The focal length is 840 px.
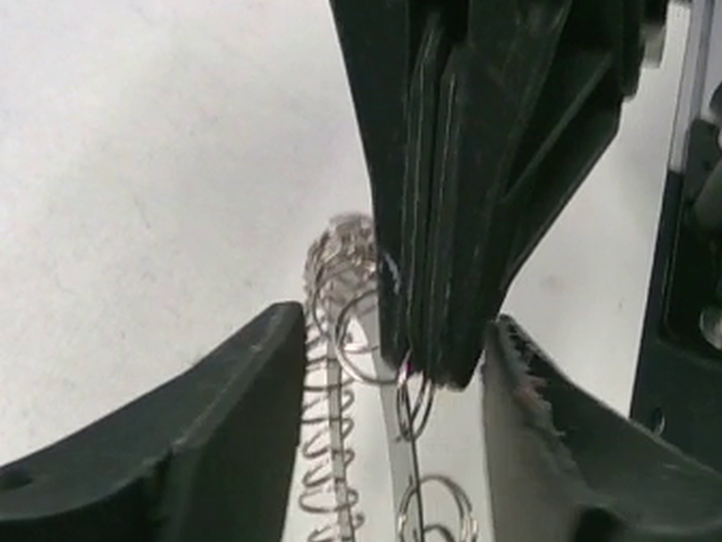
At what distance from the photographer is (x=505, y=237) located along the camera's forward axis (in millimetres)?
174

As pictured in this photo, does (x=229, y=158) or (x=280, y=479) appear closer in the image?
(x=280, y=479)

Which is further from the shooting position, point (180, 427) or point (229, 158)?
point (229, 158)

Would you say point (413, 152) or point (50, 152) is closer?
point (413, 152)

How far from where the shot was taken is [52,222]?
18.87 inches

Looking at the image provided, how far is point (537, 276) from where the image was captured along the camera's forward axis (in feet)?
1.646

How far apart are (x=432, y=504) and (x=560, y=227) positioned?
20.2cm

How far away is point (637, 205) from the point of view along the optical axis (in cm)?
54.6

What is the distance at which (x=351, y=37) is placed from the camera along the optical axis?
15.9 centimetres

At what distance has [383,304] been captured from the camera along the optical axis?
17.8 cm

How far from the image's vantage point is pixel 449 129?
15.9 centimetres

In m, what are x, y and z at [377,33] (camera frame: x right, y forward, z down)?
(0.003, 0.157, -0.045)

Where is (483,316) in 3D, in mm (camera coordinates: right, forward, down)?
(26, 176, 10)

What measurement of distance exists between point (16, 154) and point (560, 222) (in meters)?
0.333

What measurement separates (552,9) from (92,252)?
37.7 cm

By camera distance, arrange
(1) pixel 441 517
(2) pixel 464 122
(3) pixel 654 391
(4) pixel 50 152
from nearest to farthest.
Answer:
(2) pixel 464 122 → (1) pixel 441 517 → (3) pixel 654 391 → (4) pixel 50 152

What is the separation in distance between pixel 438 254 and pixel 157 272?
0.329 meters

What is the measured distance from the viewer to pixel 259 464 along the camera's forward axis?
0.111m

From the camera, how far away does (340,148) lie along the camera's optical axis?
53.9 centimetres

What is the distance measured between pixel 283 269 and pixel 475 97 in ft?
1.103

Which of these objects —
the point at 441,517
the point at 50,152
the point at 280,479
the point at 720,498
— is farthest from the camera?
the point at 50,152

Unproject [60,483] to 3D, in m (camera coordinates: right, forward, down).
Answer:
(-0.026, 0.074, 0.018)
